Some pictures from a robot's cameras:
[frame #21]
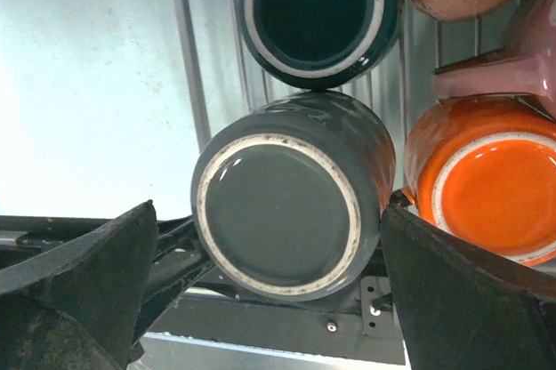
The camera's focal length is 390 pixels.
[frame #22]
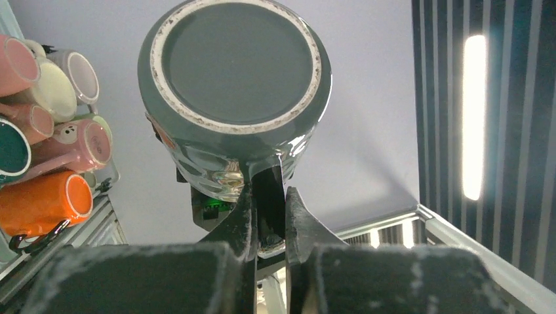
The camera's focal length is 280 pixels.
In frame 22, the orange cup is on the left.
